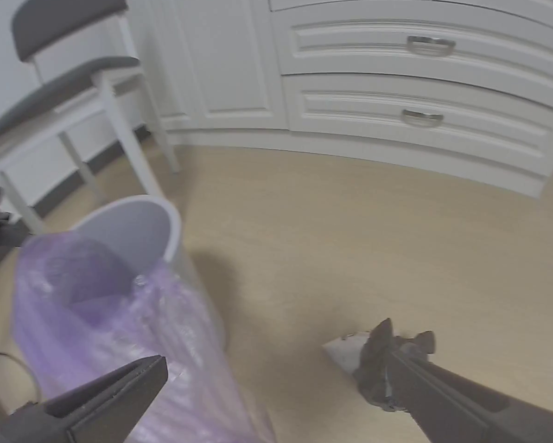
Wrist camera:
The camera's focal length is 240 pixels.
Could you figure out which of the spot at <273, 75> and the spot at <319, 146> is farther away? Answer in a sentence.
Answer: Comparing the spot at <319, 146> and the spot at <273, 75>, the more distant object is the spot at <319, 146>.
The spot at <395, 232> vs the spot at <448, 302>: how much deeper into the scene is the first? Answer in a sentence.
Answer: Subtracting the depth of the spot at <448, 302> from that of the spot at <395, 232> gives 5.5 inches.
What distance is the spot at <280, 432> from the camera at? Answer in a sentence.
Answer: The depth of the spot at <280, 432> is 10.2 inches.
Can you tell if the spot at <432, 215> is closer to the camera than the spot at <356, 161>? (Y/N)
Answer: Y.
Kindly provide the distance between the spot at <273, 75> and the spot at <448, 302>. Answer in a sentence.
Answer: In the real scene, the spot at <273, 75> and the spot at <448, 302> are separated by 28.3 inches, point to point.
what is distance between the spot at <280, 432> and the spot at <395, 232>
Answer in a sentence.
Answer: The spot at <280, 432> and the spot at <395, 232> are 17.2 inches apart.
